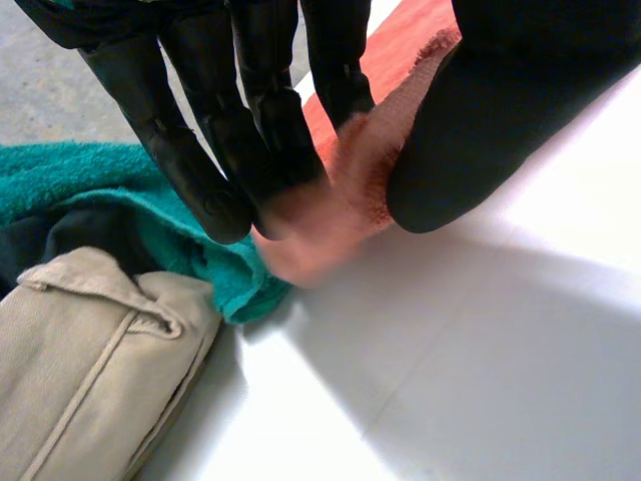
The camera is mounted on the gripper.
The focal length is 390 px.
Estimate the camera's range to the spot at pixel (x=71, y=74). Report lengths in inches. 20.2
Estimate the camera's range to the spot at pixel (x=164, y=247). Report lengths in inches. 9.3
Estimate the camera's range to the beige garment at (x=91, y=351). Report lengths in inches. 5.2
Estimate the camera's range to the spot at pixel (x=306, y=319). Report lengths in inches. 7.4
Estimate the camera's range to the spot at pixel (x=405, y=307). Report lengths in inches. 6.3
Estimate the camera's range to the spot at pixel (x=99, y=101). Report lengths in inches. 21.1
